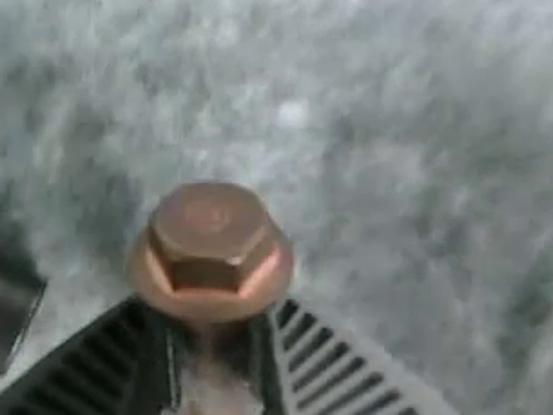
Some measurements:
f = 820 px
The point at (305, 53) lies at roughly 14.1 centimeters from the camera.
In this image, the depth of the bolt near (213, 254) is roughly 10.3 centimeters.
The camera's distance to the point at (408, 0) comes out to 14.0 centimeters.
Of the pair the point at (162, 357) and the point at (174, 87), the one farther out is the point at (174, 87).
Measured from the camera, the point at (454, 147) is 14.6 centimeters away.
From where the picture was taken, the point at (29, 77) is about 13.7 centimeters away.
